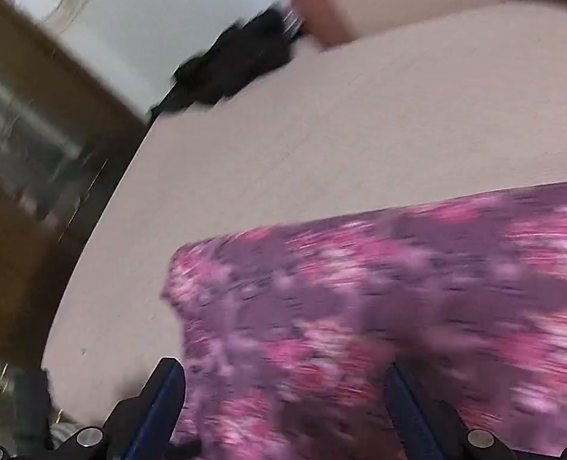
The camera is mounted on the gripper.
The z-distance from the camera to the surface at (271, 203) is 441 millimeters.
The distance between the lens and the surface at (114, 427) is 74 millimeters.
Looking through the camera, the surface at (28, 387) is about 203 millimeters away.
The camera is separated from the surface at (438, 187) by 313 millimeters.
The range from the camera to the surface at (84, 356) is 487 millimeters.
